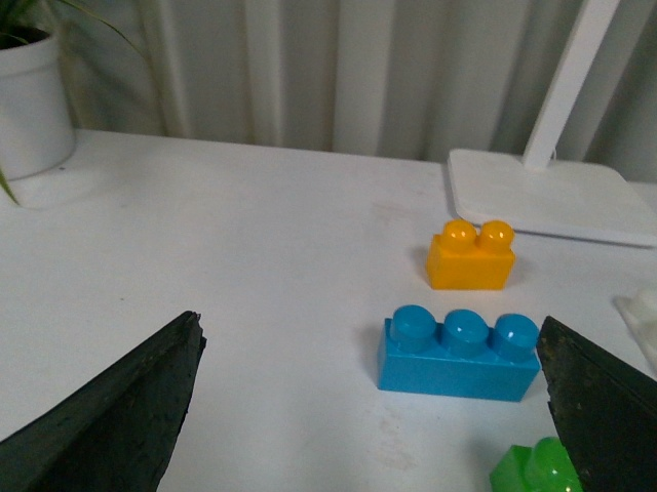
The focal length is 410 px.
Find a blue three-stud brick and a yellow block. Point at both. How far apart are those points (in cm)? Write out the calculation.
Blue three-stud brick: at (456, 354), depth ≈ 25.1 cm
Yellow block: at (470, 256), depth ≈ 33.8 cm
Difference in the image plane ≈ 7.1 cm
Depth difference = 33.8 - 25.1 = 8.7 cm
Total distance = sqrt(difference in the image plane^2 + depth difference^2) = sqrt(7.1^2 + 8.7^2) = 11.2 cm
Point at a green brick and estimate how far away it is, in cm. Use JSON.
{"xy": [534, 470], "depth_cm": 18.8}
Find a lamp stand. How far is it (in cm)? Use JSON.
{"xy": [550, 196], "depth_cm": 47.5}
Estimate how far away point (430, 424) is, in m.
0.26
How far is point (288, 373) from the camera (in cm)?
28.6
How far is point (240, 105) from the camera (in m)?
0.65
